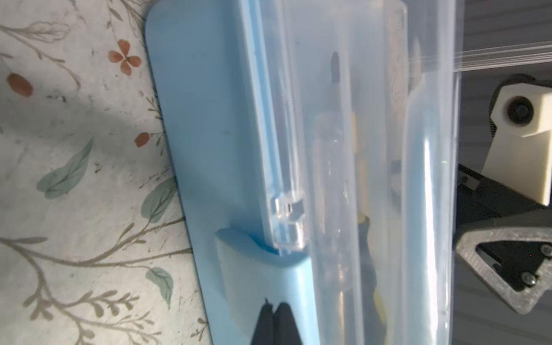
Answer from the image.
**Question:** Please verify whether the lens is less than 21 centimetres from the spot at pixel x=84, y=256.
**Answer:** yes

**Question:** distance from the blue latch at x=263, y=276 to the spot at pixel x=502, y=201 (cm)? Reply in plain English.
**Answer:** About 19 centimetres, straight-line.

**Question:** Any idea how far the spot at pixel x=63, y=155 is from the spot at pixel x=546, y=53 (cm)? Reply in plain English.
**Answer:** I get 95 centimetres.

